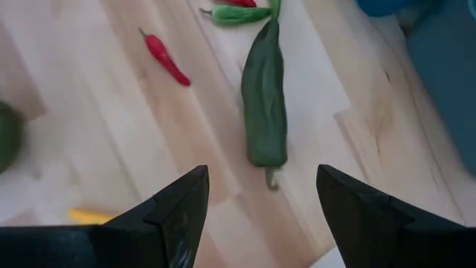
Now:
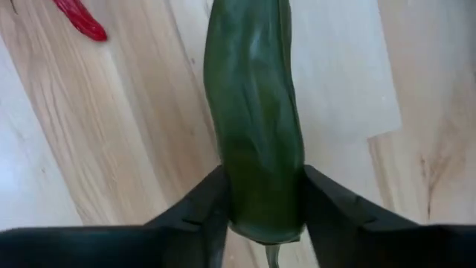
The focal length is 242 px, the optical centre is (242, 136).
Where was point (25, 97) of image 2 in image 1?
[152, 117]
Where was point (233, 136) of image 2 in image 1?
[261, 116]
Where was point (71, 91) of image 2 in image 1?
[175, 111]
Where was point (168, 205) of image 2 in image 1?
[230, 165]
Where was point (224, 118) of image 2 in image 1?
[256, 109]
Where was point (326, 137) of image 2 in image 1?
[310, 116]
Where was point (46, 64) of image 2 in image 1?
[162, 100]
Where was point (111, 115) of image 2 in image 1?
[195, 120]
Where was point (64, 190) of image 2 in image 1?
[174, 164]
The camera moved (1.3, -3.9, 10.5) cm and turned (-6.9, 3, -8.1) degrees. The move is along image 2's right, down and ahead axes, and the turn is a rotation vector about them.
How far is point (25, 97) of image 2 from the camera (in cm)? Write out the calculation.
Same point in image 1: (152, 117)
Lens distortion: small
Without the rotation = (152, 117) rotated by (6.9, -3, 8.1) degrees = (141, 73)
Disparity in x = 141 - 25 = 116 px
Pixels from centre = 141 - 242 = -101 px
Depth = (focal length * move right - pixels from centre * move ahead) / disparity = (242 * 1.3 - (-101) * 10.5) / 116 = (314.6 - (-1060.5)) / 116 = 1375.1 / 116 = 11.9 cm
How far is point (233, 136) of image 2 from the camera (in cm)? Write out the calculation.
Same point in image 1: (261, 116)
Lens distortion: small
Without the rotation = (261, 116) rotated by (6.9, -3, 8.1) degrees = (253, 88)
Disparity in y = 88 - 136 = -48 px
Pixels from centre = 88 - 136 = -48 px
Depth = (focal length * move down - pixels from centre * move ahead) / disparity = (242 * (-3.9) - (-48) * 10.5) / (-48) = (-943.8 - (-504)) / (-48) = -439.8 / (-48) = 9.2 cm
